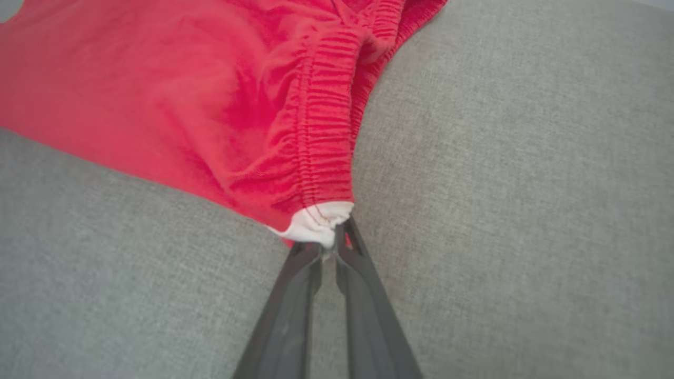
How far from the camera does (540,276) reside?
0.337 ft

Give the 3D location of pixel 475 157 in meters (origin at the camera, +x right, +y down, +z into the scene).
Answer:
(0.066, -0.014, 0.121)

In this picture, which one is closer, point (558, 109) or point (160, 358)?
point (160, 358)

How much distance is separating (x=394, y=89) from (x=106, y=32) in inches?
7.47

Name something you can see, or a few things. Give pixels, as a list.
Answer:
- gathered waistband (324,158)

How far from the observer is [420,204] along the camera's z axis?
0.374 ft

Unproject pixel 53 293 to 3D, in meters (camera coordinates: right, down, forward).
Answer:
(-0.129, 0.048, 0.111)

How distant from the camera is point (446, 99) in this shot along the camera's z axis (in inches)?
5.28

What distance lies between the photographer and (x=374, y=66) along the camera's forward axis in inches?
5.41

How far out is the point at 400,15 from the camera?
142 mm

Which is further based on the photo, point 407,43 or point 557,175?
point 407,43

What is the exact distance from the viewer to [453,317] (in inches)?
3.91

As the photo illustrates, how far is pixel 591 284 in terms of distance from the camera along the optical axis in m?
0.101

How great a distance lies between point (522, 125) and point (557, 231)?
0.054 meters

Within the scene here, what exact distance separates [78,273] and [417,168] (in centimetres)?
16.2

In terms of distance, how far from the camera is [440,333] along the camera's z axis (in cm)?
9.8

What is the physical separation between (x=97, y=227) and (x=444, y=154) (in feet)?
0.547

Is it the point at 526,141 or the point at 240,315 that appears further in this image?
the point at 526,141
